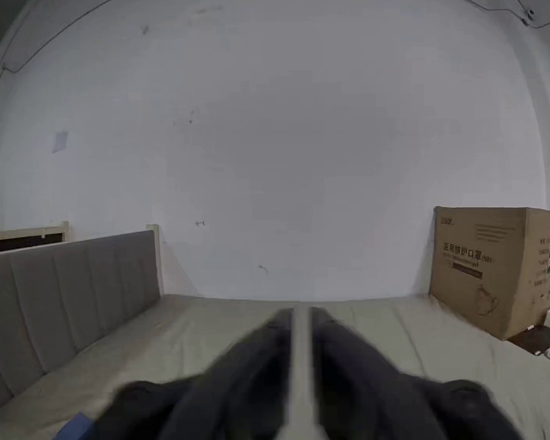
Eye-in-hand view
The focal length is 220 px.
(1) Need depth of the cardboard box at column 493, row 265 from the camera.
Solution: ~55.2 cm
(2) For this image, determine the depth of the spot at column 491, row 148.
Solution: ~91.7 cm
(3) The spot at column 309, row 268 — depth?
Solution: ~106.6 cm
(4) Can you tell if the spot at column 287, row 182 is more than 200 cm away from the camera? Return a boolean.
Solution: false
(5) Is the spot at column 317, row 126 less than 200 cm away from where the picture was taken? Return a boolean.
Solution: true
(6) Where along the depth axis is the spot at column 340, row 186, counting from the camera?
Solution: ~103.8 cm
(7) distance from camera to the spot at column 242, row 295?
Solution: ~109.9 cm
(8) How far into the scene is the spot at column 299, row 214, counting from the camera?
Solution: ~106.1 cm
